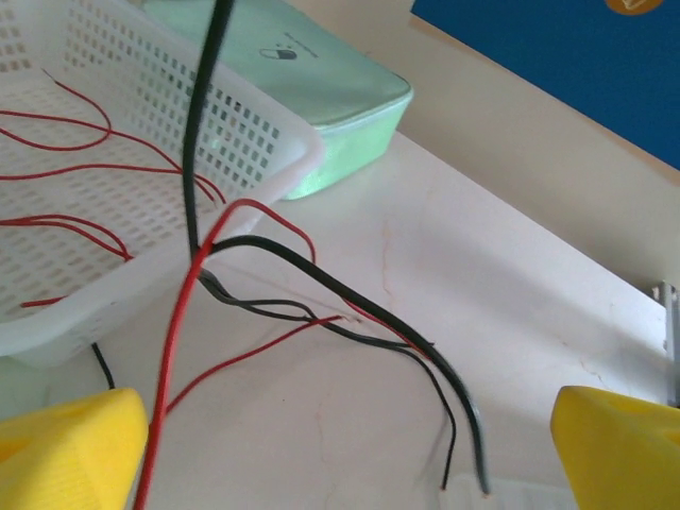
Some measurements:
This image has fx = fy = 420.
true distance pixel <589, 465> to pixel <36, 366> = 11 inches
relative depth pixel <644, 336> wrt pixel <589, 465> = 15 inches
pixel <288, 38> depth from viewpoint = 18 inches
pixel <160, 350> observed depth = 11 inches
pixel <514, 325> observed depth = 16 inches
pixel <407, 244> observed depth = 17 inches
